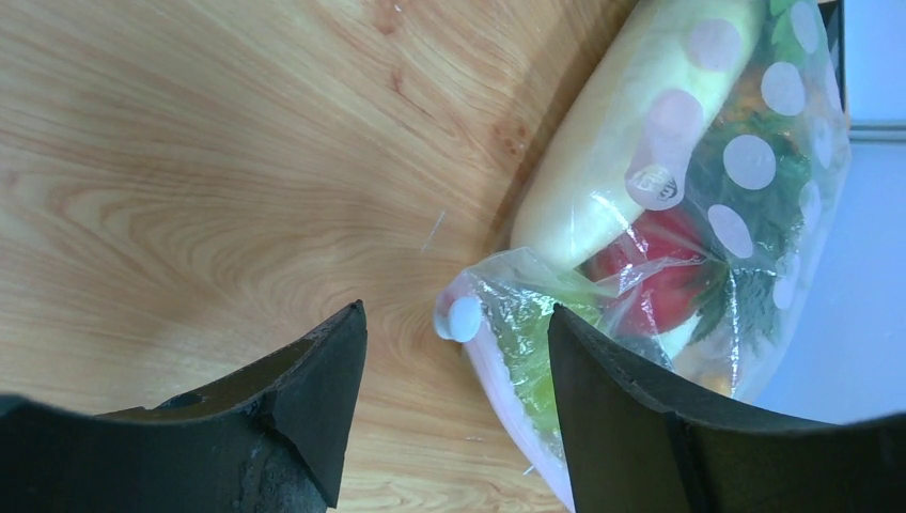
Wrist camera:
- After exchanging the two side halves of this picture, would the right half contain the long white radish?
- no
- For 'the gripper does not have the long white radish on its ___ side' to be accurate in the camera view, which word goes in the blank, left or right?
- left
